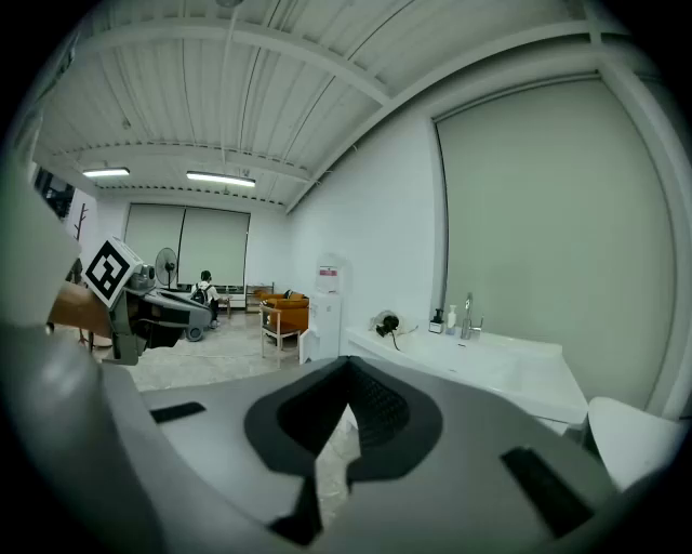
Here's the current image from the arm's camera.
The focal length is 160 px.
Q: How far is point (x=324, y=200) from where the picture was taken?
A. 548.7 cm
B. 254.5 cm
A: B. 254.5 cm
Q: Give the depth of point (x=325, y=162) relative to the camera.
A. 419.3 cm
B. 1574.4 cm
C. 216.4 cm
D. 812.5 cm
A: C. 216.4 cm
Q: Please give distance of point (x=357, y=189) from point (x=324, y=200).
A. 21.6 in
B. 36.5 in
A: B. 36.5 in
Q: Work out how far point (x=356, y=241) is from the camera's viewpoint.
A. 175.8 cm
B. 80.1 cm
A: A. 175.8 cm
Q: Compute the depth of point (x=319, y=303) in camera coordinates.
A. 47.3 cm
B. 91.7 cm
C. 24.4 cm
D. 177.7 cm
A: D. 177.7 cm
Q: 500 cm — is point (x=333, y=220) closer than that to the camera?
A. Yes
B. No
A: A. Yes
